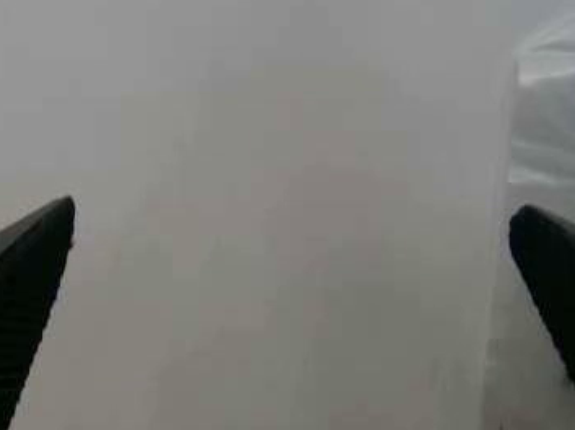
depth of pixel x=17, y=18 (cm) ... 42
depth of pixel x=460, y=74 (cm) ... 47
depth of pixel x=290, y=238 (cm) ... 47
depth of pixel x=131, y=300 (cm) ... 46
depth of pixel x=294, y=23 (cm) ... 45
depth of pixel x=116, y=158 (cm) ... 45
